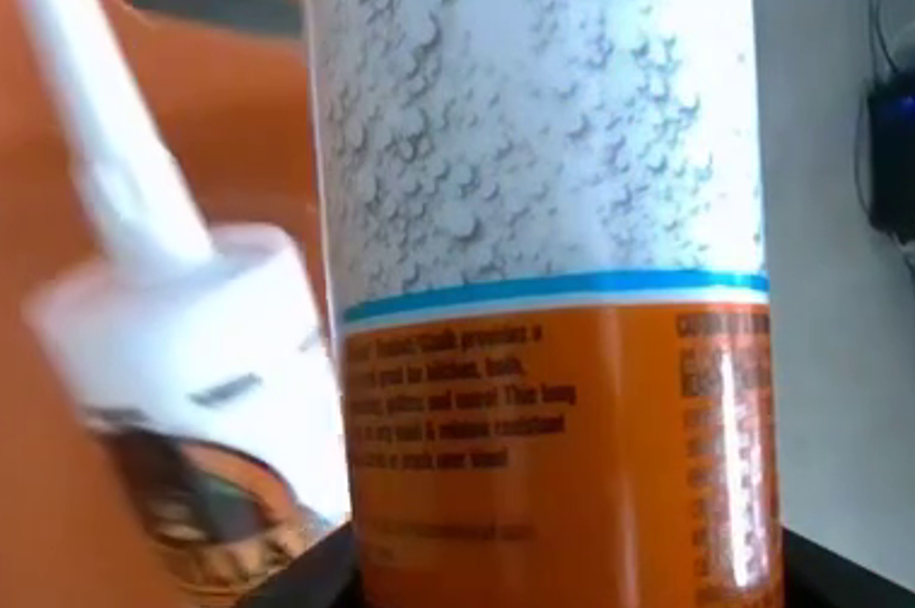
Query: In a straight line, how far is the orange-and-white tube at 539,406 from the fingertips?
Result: 4.5 cm
